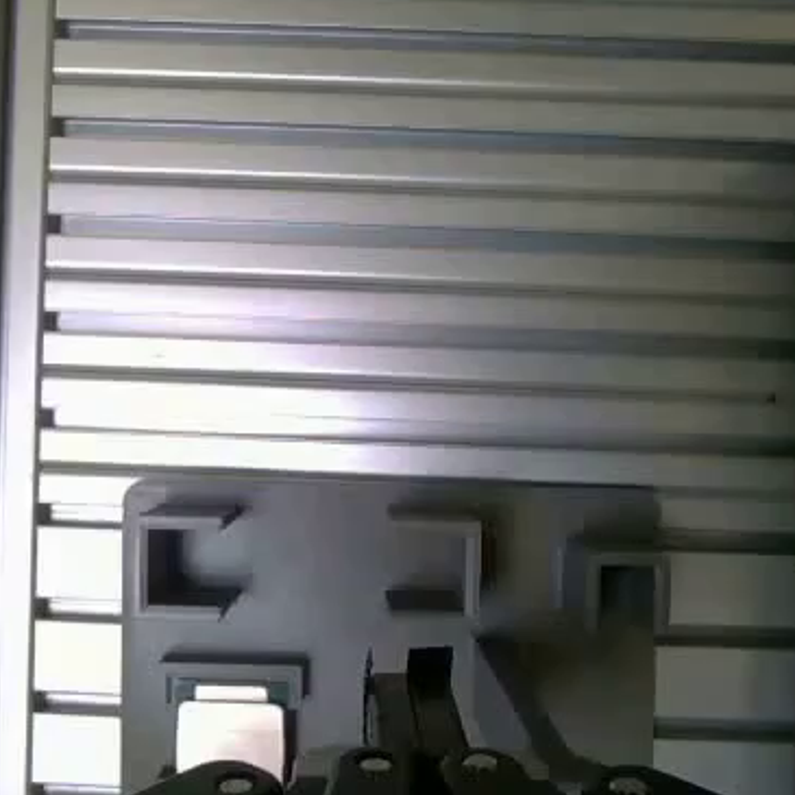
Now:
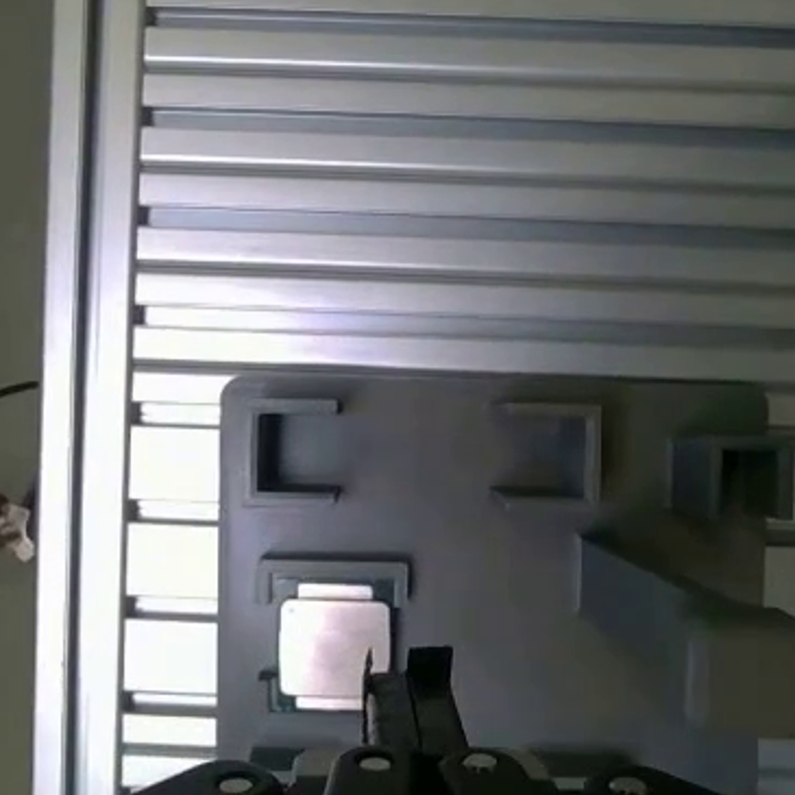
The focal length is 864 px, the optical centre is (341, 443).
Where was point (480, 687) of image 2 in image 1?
hidden
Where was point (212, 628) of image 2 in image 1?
[116, 722]
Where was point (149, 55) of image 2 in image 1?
[55, 164]
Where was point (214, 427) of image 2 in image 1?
[118, 528]
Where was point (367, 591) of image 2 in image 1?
[261, 693]
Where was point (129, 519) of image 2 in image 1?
[37, 616]
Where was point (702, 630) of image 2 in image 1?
hidden
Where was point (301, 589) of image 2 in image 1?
[198, 691]
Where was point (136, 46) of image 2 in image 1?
[42, 155]
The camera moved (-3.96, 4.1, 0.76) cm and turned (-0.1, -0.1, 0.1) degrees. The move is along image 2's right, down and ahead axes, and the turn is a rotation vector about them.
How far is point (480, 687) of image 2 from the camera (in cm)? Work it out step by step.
Match in image 1: hidden, so can't triangulate
Estimated depth ≈ 34.4 cm
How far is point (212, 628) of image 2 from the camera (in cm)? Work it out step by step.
Match in image 1: (116, 722)
Lens distortion: small
Corrected for the turn = (116, 722) rotated by (0.1, 0.1, -0.1) degrees = (118, 721)
Shift in x = 118 − 212 = -94 px
Pixels from centre = 118 − 341 = -223 px
Depth = (focal length × move right − pixels from centre × move ahead) / shift = (864 × (-3.96) − (-223) × 0.76) / (-94) = (-3421.44 − (-169.48)) / (-94) = -3251.96 / (-94) = 34.6 cm
